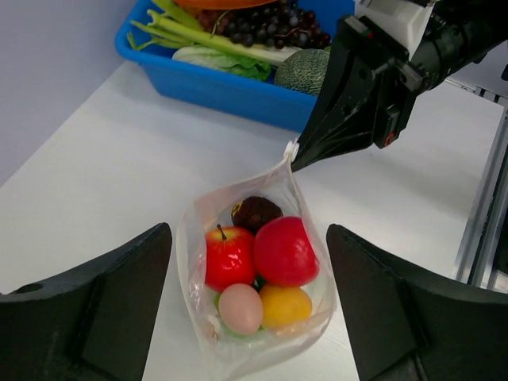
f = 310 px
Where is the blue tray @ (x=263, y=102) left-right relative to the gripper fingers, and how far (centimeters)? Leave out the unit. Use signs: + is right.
1.3
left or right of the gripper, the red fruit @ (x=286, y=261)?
right
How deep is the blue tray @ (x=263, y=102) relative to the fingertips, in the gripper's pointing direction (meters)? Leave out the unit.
0.348
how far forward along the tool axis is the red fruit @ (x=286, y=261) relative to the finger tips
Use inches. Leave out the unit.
3.0
